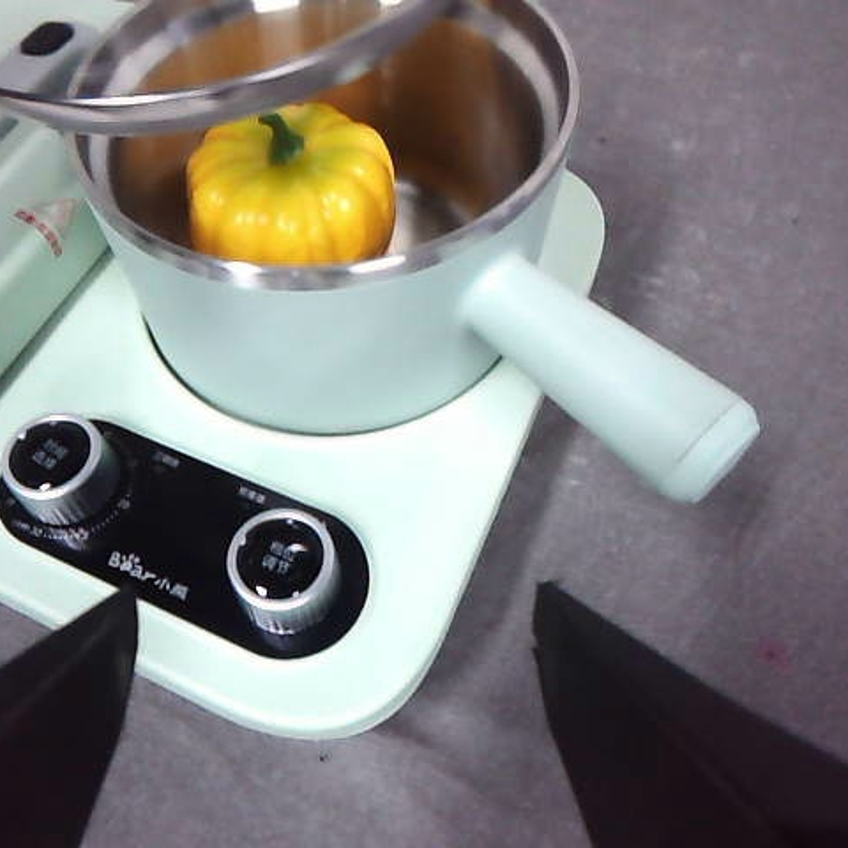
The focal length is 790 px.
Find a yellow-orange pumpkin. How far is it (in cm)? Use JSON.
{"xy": [292, 186], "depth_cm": 28.1}
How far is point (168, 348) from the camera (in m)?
0.283
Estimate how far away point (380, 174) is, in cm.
29.1
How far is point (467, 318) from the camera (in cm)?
24.0
